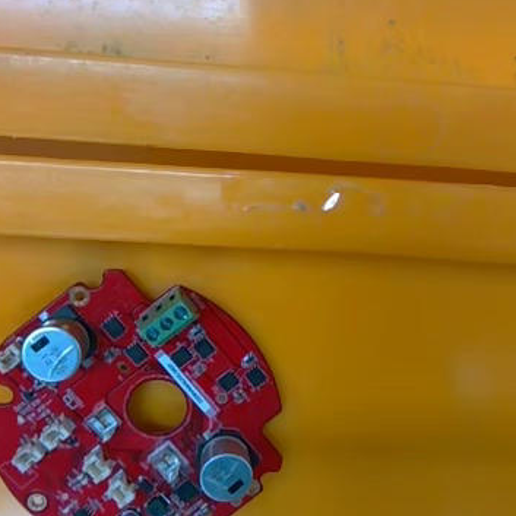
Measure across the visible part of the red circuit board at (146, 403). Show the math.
True size ≈ 9.2 cm
Opposite edges: (22, 504), (241, 328)
Apparent size = √((241 - 22)² + (504 - 328)²) = 281 px
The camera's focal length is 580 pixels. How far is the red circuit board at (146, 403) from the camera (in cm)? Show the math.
Distance from the camera = focal length × true size / apparent size = 580 × 9.2 / 281 = 19.0 cm
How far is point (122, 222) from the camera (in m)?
0.112
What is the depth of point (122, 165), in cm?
10.9
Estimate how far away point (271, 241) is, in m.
0.114
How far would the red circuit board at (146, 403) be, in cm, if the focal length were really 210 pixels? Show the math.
Distance from the camera = focal length × true size / apparent size = 210 × 9.2 / 281 = 6.9 cm
